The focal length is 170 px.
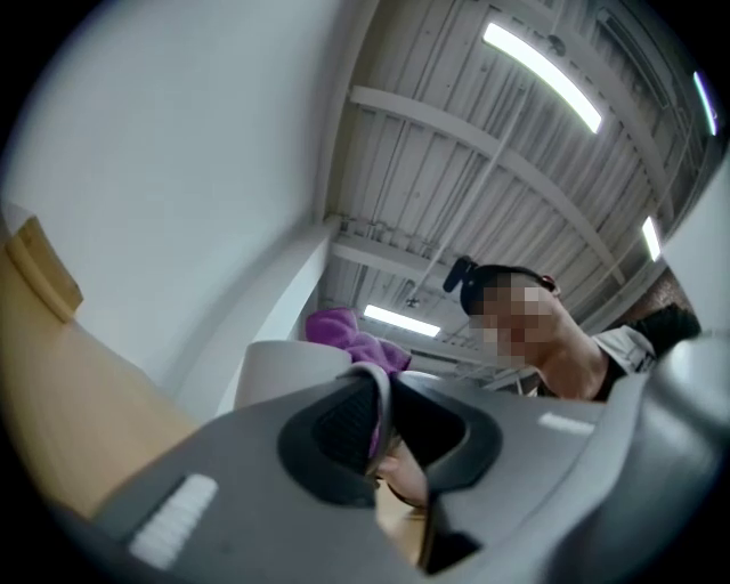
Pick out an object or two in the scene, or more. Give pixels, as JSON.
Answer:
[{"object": "pale handle", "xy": [386, 394]}]

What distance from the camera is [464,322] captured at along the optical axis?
9.479ft

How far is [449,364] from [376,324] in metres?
2.09

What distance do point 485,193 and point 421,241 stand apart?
2.897 ft

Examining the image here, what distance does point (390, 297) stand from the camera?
272.6cm

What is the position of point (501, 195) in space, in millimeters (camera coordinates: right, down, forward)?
(1323, -984, 1417)

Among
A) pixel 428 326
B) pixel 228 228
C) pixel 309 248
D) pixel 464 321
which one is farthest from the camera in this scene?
pixel 464 321

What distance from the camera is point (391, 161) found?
4.665ft

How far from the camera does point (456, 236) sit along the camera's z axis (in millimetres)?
1855

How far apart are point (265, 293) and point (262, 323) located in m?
0.21

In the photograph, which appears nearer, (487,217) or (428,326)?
(487,217)

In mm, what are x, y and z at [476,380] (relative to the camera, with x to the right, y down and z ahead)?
(2709, 2417, 3872)

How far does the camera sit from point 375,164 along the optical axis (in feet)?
4.81

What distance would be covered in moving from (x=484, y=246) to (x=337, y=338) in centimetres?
227.1

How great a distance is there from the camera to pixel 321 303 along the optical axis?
3.04m

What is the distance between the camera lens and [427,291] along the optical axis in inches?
98.98

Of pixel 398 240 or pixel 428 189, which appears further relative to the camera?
pixel 398 240

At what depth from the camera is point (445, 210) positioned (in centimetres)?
167.3
